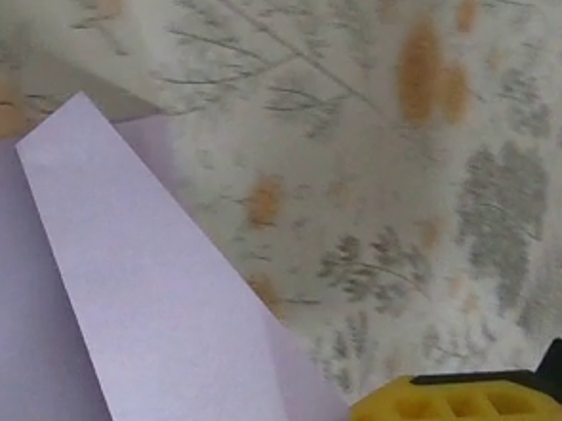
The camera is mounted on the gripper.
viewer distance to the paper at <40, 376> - 176 mm
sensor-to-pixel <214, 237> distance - 224 mm
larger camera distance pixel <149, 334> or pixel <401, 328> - pixel <401, 328>
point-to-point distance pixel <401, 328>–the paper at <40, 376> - 203 mm
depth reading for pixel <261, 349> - 169 mm
